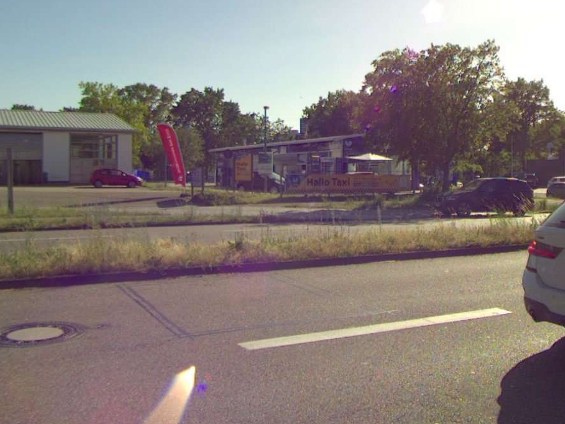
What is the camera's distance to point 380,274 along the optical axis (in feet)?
28.1

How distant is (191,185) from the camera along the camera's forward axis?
38174 millimetres

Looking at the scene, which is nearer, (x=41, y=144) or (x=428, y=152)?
(x=428, y=152)

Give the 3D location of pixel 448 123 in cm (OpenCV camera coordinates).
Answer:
(890, -453, 3265)

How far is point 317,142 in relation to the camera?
49.3 m

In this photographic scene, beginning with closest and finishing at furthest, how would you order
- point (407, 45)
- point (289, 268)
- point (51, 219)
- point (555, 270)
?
1. point (555, 270)
2. point (289, 268)
3. point (51, 219)
4. point (407, 45)

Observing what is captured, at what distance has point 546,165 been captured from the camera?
252 ft

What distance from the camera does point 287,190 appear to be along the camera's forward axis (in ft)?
116

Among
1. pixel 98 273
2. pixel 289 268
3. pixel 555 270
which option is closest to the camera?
pixel 555 270

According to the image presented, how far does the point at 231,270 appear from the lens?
9.06 meters

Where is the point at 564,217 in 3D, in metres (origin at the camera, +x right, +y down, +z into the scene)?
(2.20, 0.04, 4.76)

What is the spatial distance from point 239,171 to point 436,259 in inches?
1076

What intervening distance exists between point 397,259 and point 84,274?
4.58 metres

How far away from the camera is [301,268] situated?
30.3 ft

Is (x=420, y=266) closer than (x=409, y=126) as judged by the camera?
Yes

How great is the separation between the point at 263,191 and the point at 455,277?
87.9ft

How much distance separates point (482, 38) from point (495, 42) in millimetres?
720

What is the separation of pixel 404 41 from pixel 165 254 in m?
27.6

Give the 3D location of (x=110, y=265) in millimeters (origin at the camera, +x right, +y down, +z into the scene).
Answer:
(-2239, 660, 8603)

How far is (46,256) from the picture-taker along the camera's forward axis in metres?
8.50

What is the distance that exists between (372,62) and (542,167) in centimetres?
5189

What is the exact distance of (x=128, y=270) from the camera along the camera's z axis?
334 inches

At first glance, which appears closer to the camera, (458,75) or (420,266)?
(420,266)
